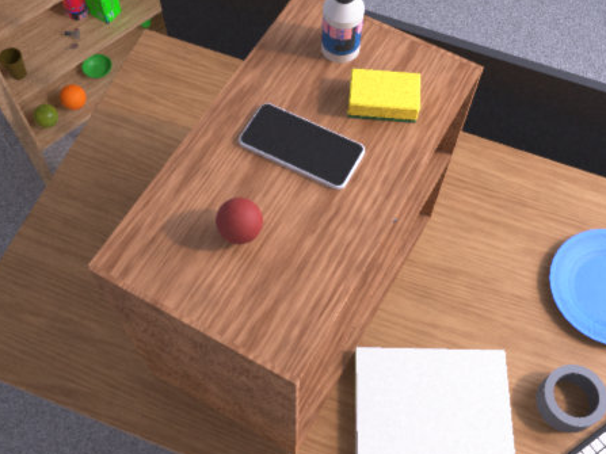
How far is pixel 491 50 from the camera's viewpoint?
144.5 centimetres

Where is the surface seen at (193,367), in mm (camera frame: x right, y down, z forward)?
(-157, 201, 1048)

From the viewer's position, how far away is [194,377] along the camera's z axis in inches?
43.35

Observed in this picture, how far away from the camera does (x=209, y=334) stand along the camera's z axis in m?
0.853

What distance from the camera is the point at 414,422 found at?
1203 millimetres

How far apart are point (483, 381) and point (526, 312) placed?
0.565ft

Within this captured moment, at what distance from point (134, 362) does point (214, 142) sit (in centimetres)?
48.9

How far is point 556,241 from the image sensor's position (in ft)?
4.578

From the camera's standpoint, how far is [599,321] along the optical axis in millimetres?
1314

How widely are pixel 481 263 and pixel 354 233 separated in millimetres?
532

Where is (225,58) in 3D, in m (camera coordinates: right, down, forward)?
(-0.163, -0.354, 1.591)

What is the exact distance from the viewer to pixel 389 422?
1202mm

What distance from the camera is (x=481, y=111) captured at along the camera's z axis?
5.180 ft

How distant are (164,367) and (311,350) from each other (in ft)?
1.316
